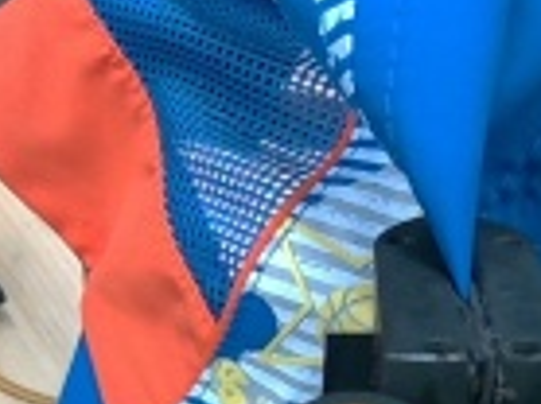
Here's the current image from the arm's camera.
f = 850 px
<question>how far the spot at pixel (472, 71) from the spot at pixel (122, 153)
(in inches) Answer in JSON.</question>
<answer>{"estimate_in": 3.0}</answer>
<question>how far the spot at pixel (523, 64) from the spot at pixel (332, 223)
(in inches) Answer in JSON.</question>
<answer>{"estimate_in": 1.5}</answer>
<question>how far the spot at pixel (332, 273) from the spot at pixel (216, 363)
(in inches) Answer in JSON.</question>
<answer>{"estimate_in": 0.9}</answer>
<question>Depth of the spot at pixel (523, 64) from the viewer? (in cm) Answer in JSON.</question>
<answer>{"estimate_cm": 11.7}</answer>
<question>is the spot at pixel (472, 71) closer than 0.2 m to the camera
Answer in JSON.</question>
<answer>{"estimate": true}</answer>
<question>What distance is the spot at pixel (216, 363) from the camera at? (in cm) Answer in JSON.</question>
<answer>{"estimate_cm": 13.2}</answer>
